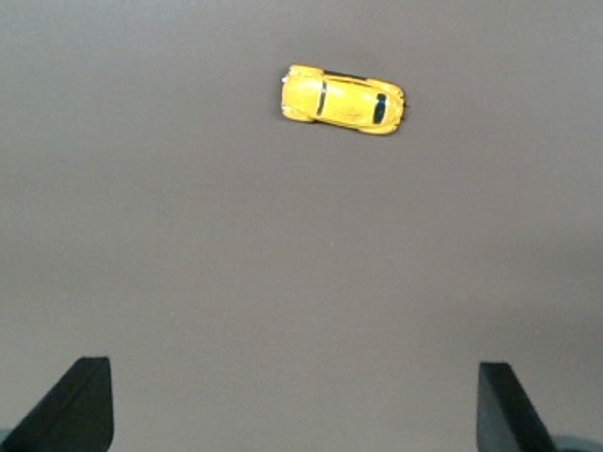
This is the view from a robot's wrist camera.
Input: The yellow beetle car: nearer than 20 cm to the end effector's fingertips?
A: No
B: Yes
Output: A
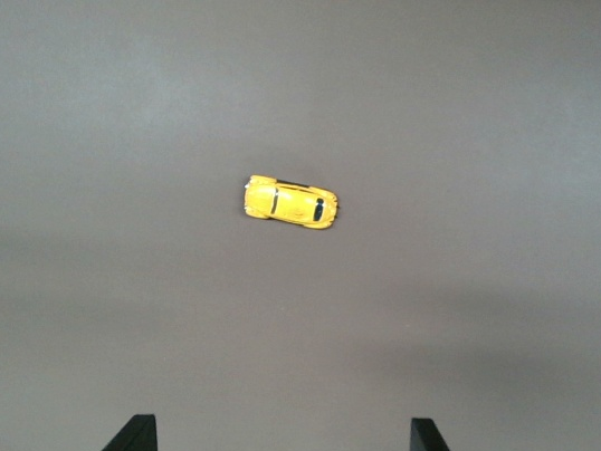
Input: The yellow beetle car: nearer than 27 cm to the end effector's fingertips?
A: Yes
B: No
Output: B
